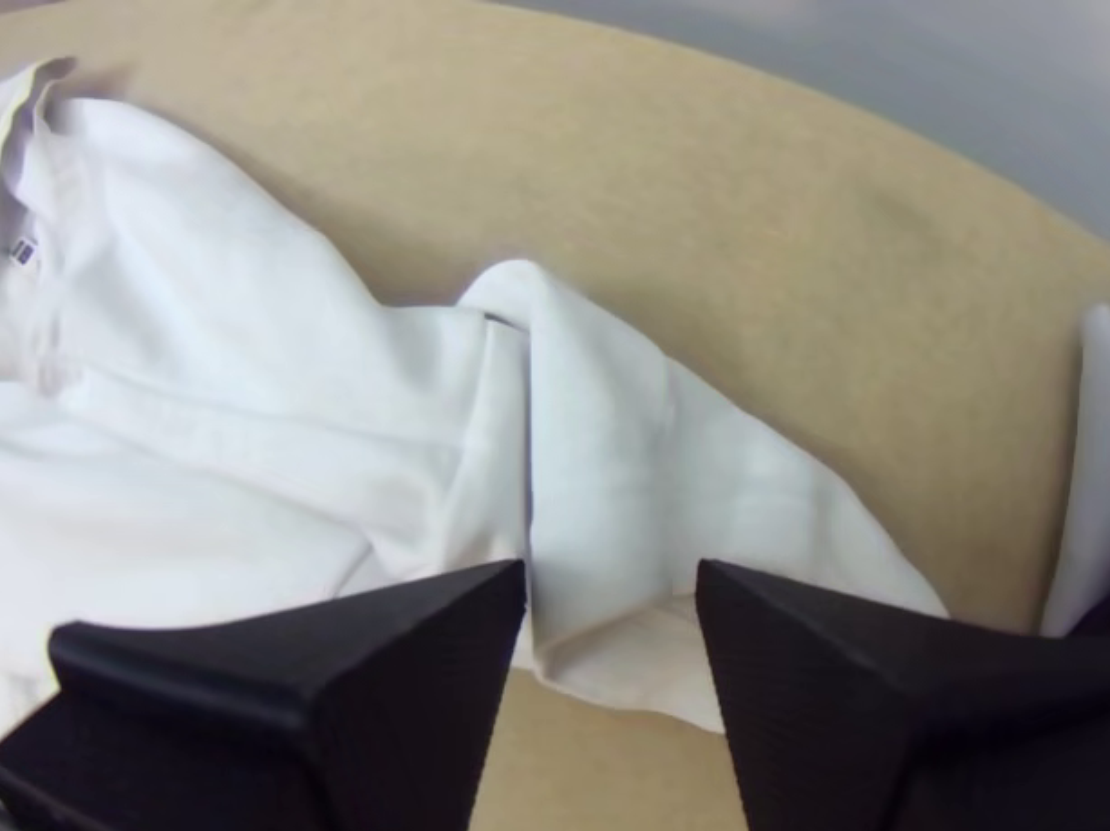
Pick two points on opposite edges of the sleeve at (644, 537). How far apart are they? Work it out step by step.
Actual size ≈ 7.9 cm
Opposite edges: (543, 680), (738, 407)
Size in pixels = √((738 - 543)² + (680 - 407)²) = 335 px
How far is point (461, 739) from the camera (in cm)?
7.3
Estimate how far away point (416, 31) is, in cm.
20.0
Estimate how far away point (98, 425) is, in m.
0.14
